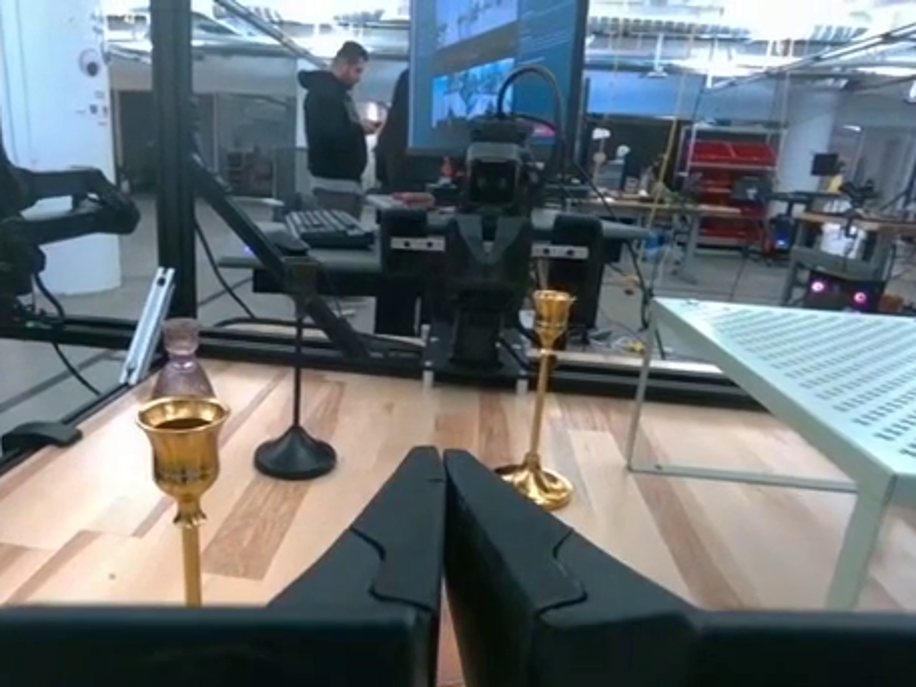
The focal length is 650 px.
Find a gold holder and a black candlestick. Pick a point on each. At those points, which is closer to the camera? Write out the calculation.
Gold holder: at (181, 421), depth: about 24.0 cm
Black candlestick: at (295, 457), depth: about 52.7 cm
Compare the depths: 24.0 < 52.7
Closer to the camera: gold holder
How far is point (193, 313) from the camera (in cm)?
78.2
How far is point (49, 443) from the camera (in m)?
0.546
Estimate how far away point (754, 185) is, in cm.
399.5
